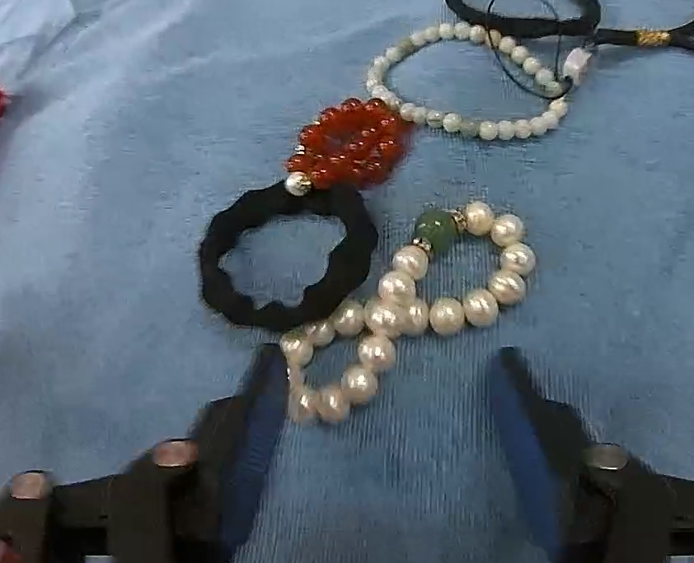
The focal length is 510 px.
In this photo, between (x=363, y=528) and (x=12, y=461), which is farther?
(x=12, y=461)

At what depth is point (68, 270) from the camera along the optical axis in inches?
7.09

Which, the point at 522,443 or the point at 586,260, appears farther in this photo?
the point at 586,260

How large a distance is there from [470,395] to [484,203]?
0.05 m

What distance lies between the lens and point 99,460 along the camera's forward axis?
0.14 m

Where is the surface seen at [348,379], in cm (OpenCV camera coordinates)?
(0.0, 2.5, 12.8)

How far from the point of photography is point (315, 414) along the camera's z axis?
131 millimetres

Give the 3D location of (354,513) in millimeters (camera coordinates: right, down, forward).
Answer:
(1, 58, 118)

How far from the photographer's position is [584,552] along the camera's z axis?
0.209ft

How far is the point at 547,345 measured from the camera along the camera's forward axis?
0.12 metres

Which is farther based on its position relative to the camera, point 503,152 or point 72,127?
point 72,127

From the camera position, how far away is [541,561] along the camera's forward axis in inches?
3.93

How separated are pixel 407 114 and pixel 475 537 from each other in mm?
125

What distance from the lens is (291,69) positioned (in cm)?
19.0

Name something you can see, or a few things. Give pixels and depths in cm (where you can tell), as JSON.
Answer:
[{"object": "pearl bracelet", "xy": [413, 309]}, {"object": "blue cloth", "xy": [685, 234], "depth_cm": 11.9}]

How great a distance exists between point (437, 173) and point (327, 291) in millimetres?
50

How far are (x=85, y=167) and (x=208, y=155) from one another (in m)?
0.07

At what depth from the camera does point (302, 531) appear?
0.392ft
